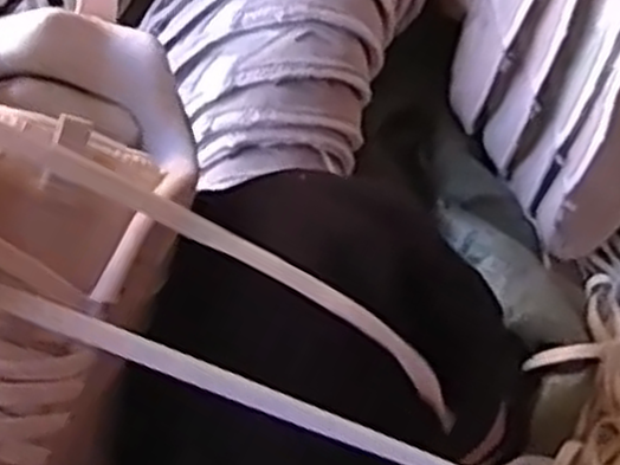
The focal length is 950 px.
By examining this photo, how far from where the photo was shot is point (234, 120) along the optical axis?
2.049ft

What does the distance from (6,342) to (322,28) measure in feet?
1.286

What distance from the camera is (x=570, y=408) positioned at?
0.686 metres

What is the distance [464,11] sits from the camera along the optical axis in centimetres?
76.5

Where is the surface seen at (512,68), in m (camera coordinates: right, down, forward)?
(0.145, -0.121, 0.720)

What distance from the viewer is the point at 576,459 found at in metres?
0.696

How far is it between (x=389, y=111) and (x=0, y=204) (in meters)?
0.511

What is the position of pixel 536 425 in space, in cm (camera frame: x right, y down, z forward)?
(15.4, 13.4, 69.2)

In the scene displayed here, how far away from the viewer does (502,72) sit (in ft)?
2.352

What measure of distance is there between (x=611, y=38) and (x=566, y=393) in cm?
25.0

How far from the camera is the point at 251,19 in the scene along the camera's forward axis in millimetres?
632

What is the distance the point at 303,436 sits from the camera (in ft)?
1.129

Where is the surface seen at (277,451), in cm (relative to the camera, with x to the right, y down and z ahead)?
(-1.3, 7.8, 34.3)

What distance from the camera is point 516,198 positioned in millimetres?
763

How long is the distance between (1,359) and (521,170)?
1.718ft

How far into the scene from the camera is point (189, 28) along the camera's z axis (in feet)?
2.162
